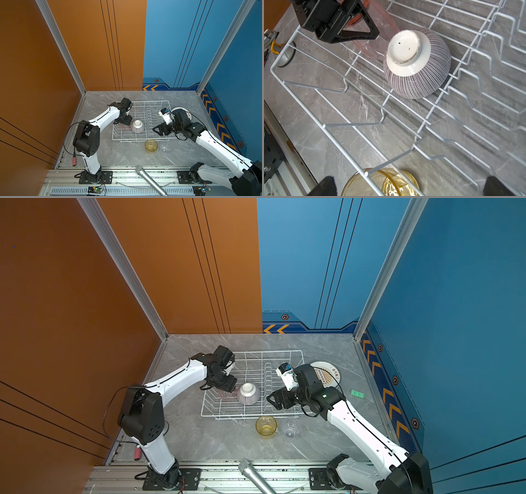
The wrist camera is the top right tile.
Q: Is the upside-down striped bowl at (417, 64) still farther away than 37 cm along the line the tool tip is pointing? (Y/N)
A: N
